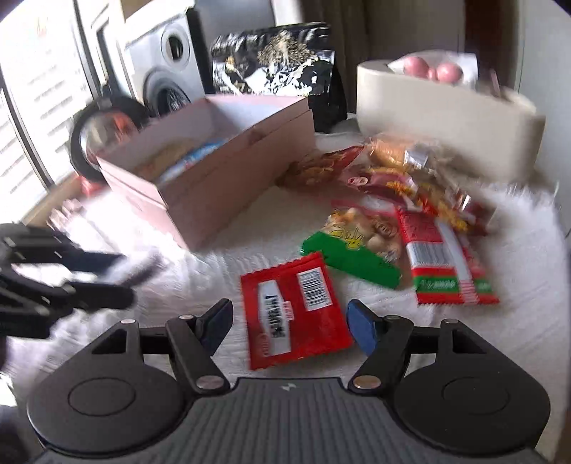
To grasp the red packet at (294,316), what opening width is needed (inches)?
roughly 2.3 in
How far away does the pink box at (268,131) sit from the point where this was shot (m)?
roughly 0.240 m
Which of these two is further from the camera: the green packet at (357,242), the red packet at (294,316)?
the green packet
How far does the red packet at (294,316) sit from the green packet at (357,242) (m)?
roughly 0.068 m
